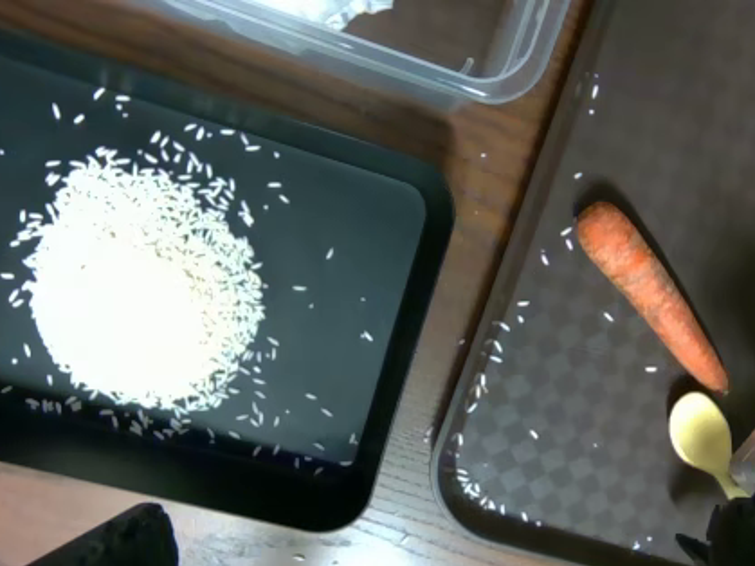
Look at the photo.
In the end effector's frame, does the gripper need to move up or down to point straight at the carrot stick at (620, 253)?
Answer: Down
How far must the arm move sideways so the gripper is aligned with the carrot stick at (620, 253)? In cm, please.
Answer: Right by 9.1 cm
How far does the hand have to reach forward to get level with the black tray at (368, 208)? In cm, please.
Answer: 22.3 cm
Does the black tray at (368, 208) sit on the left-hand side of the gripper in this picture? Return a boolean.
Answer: True
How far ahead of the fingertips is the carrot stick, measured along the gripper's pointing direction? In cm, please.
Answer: 20.8 cm
